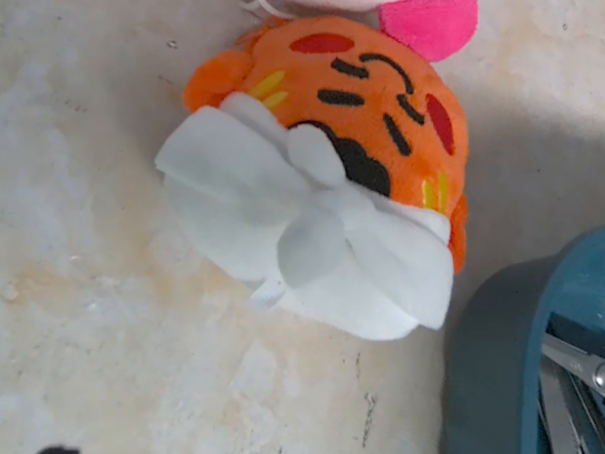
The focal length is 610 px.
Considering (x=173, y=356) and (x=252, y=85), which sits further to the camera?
(x=173, y=356)

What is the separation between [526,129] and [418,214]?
0.376ft

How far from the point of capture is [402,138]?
178 millimetres

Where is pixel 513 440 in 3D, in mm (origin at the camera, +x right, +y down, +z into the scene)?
(63, 58, 182)

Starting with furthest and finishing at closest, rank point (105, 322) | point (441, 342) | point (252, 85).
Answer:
point (441, 342) → point (105, 322) → point (252, 85)

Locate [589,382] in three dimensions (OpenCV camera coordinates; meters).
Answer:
(0.113, 0.057, 0.238)

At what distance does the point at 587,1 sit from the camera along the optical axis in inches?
11.04

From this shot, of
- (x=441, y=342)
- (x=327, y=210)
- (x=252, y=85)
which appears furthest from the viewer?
(x=441, y=342)

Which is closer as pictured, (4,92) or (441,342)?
(4,92)

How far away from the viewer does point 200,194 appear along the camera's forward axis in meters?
0.172

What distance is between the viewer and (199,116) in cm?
17.9

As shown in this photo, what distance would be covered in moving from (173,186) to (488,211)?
13.5cm

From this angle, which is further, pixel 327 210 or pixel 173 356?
pixel 173 356

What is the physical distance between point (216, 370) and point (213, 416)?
0.043 ft

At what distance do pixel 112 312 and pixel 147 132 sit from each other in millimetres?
55

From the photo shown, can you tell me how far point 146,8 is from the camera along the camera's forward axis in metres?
0.216

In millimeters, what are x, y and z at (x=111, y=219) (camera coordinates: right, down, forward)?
(-60, -4, 209)

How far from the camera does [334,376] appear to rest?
0.743ft

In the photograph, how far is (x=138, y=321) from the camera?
0.686 ft

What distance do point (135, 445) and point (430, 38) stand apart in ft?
0.505

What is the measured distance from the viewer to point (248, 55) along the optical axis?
196 millimetres

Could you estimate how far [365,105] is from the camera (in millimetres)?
177
